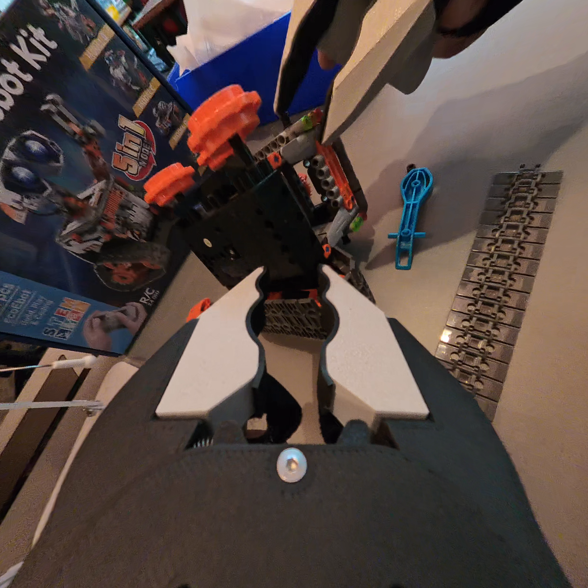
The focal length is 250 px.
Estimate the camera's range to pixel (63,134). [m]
0.233m
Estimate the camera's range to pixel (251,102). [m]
0.113m
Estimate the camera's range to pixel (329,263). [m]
0.170m
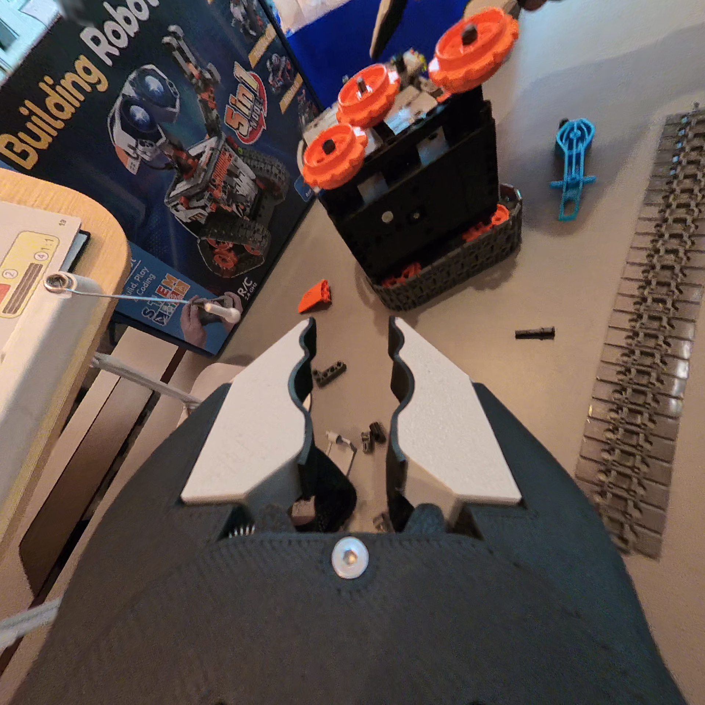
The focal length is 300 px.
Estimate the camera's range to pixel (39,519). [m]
0.385m
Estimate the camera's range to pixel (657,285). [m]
0.189m
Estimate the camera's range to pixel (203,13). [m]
0.246m
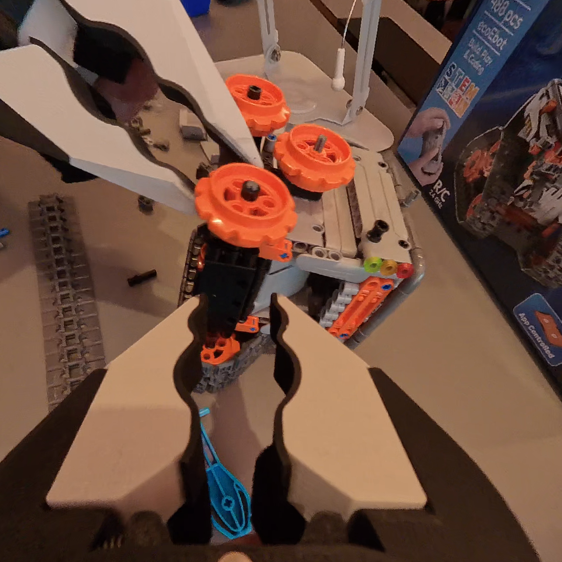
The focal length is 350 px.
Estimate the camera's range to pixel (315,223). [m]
0.176m
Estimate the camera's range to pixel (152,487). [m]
0.058m
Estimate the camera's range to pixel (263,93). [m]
0.176m
